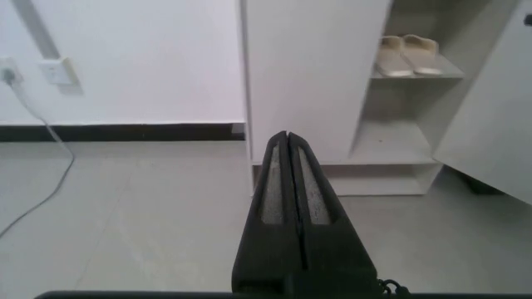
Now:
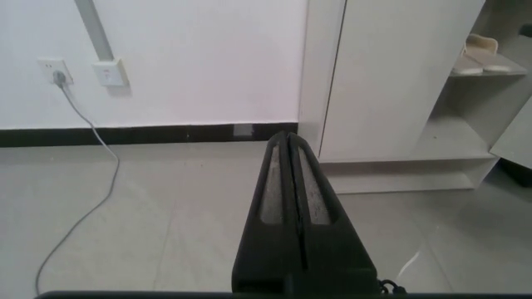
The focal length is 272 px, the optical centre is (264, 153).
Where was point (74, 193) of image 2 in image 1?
[21, 188]
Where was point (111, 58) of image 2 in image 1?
[57, 56]
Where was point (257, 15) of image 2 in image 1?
[196, 14]
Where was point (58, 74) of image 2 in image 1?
[7, 71]
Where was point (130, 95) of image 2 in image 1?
[81, 93]
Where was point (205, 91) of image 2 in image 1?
[154, 91]
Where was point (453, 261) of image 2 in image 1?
[385, 269]
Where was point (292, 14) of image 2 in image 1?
[231, 14]
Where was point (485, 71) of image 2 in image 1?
[415, 73]
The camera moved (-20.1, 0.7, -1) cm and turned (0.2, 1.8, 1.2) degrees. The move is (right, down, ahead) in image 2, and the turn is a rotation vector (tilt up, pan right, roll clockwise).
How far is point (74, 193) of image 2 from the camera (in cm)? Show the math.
Match in image 1: (21, 188)
Lens distortion: small
Without the rotation = (21, 188) rotated by (-0.2, -1.8, -1.2) degrees = (6, 195)
Disparity in x = 6 − 74 = -68 px
Pixels from centre = 6 − 264 = -258 px
Depth = (focal length × move right − pixels from centre × move ahead) ÷ disparity = (272 × (-20.1) − (-258) × (-1)) ÷ (-68) = (-5467.2 − 258) ÷ (-68) = -5725.2 ÷ (-68) = 84.2 cm
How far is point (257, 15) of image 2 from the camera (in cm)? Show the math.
Match in image 1: (196, 14)
Lens distortion: small
Without the rotation = (196, 14) rotated by (-0.2, -1.8, -1.2) degrees = (184, 16)
Disparity in x = 184 − 257 = -73 px
Pixels from centre = 184 − 264 = -80 px
Depth = (focal length × move right − pixels from centre × move ahead) ÷ disparity = (272 × (-20.1) − (-80) × (-1)) ÷ (-73) = (-5467.2 − 80) ÷ (-73) = -5547.2 ÷ (-73) = 76.0 cm
